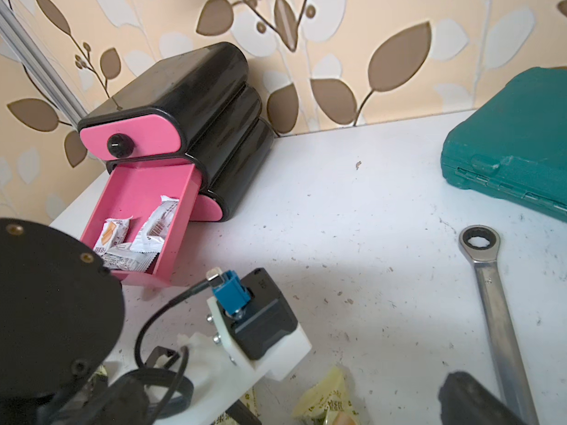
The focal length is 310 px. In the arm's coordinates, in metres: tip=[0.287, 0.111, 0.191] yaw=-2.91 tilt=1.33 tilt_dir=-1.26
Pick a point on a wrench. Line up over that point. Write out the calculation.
Wrench: at (515, 395)
Spot straight below the gripper: below the image
Offset right in the image ≈ 0.115 m
Offset up in the image ≈ 0.055 m
Image right, in the arm's axes = (cos(yaw), sin(yaw)) = (cos(-2.91), sin(-2.91)) = (-0.973, -0.230)
Image up, in the arm's axes = (-sin(yaw), cos(yaw)) = (0.230, -0.973)
Move = offset right × image right + offset up × image up = 0.115 × (-0.973, -0.230) + 0.055 × (0.230, -0.973) = (-0.099, -0.080) m
New position = tip + move = (0.287, 0.111) + (-0.099, -0.080) = (0.188, 0.031) m
Distance to move = √((-0.099)² + (-0.080)²) = 0.127 m
Lined up before moving (within 0.02 m)? 0.127 ≥ 0.02, so no
